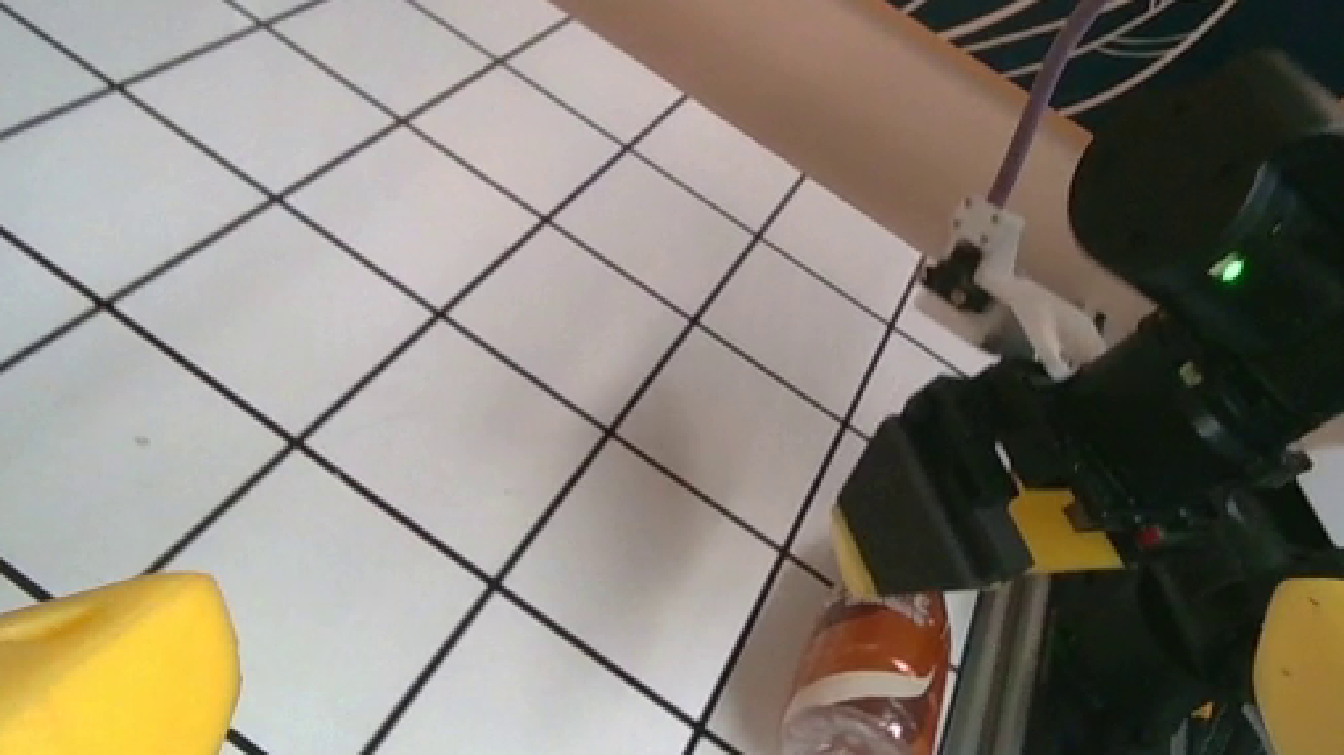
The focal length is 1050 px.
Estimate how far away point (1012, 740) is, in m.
0.467
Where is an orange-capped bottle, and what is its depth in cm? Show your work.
Position in the image: (862, 716)
Opposite edges: (796, 685), (941, 709)
Span in pixels = sqrt((941 - 796)**2 + (709 - 685)**2) = 147 px
True span ~ 5.7 cm
Depth = focal length * true span / span in pixels = 1050 * 5.7 / 147 = 40.7 cm
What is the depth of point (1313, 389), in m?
0.281
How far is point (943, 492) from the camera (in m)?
0.332
